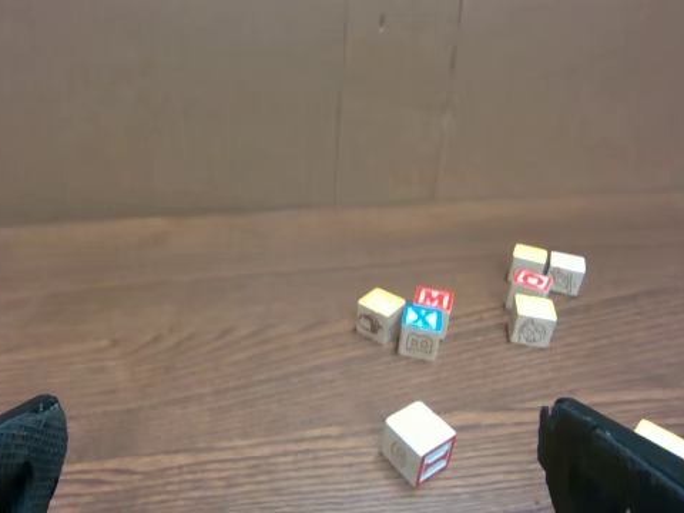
**Question:** Give me the width of the white block at (419, 436), please. Report lengths in centimeters. Just the number.
**Answer:** 4.5

**Question:** From this vantage point, how far off is the white block at (419, 436), in centimeters? Just the number.
**Answer:** 26.8

**Question:** Say the depth of the pale block at (533, 318). Report lengths in centimeters. Just the number.
**Answer:** 37.2

